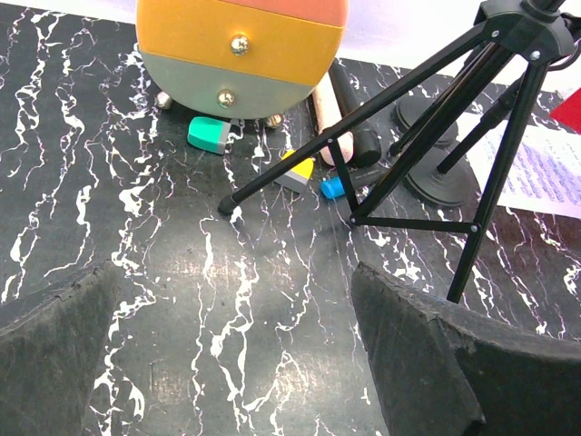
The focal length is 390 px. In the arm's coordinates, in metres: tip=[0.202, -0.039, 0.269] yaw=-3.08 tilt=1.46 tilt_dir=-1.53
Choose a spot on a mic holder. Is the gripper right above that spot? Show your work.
Mic holder: at (520, 27)
Going straight down, the gripper lands at: (172, 390)
Gap right in the picture ~ 0.198 m
Gap up in the picture ~ 0.196 m
Picture right, in the arm's axes = (cos(yaw), sin(yaw)) = (cos(-3.08), sin(-3.08)) = (-0.998, -0.062)
Picture up, in the arm's axes = (-sin(yaw), cos(yaw)) = (0.062, -0.998)
Move = gap right * picture right + gap up * picture up = 0.198 * (-0.998, -0.062) + 0.196 * (0.062, -0.998) = (-0.185, -0.208) m
Target = tip + move = (0.202, -0.039) + (-0.185, -0.208) = (0.017, -0.247) m
Length of the move = sqrt((-0.185)**2 + (-0.208)**2) = 0.278 m
Lined up (within 0.02 m)? 0.278 >= 0.02, so no
